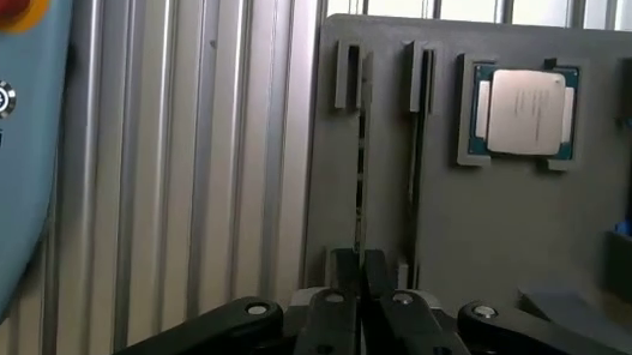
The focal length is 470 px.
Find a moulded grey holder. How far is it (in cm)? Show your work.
Location: (479, 233)
Opposite edges: (312, 158), (630, 178)
Span in the image = √((630 − 312)² + (178 − 158)²) = 319 px
Real span ≈ 17.1 cm
Depth = focal length × real span ÷ span in the image = 470 × 17.1 ÷ 319 = 25.2 cm
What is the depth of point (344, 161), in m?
0.252
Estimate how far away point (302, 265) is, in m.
0.259
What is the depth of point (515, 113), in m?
0.236
